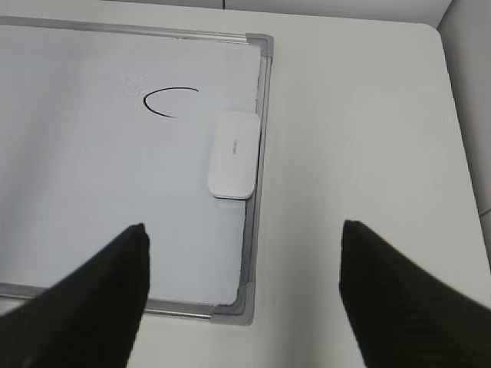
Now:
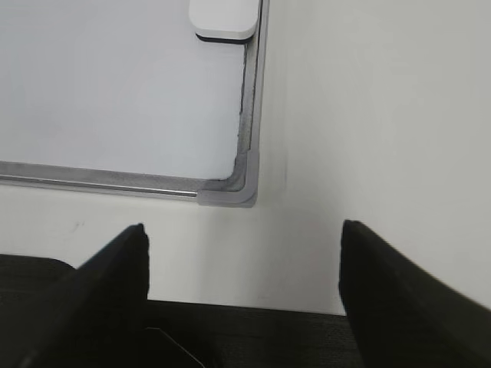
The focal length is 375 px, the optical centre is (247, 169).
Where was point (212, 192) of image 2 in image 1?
[221, 316]
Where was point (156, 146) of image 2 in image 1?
[182, 278]
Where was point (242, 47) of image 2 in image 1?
[244, 202]
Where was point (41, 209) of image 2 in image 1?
hidden
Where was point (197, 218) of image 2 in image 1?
[210, 334]
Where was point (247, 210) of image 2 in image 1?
[247, 327]
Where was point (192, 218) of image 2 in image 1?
[206, 334]
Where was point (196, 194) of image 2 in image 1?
[209, 317]
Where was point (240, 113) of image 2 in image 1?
[241, 253]
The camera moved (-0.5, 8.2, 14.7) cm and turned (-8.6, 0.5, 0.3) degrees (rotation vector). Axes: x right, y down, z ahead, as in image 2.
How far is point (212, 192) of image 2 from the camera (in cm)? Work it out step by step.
Match in image 1: (221, 316)
Lens distortion: small
Without the rotation = (221, 316) rotated by (8.6, -0.5, -0.3) degrees = (220, 254)
Shift in y = 254 - 192 = 62 px
Pixels from centre = 254 - 169 = 85 px
Depth = (focal length * move down - pixels from centre * move ahead) / shift = (375 * 8.2 - 85 * 14.7) / 62 = (3075 - 1249.5) / 62 = 1825.5 / 62 = 29.4 cm
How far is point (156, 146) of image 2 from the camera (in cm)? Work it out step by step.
Match in image 1: (182, 278)
Lens distortion: small
Without the rotation = (182, 278) rotated by (8.6, -0.5, -0.3) degrees = (181, 220)
Shift in y = 220 - 146 = 74 px
Pixels from centre = 220 - 169 = 51 px
Depth = (focal length * move down - pixels from centre * move ahead) / shift = (375 * 8.2 - 51 * 14.7) / 74 = (3075 - 749.7) / 74 = 2325.3 / 74 = 31.4 cm
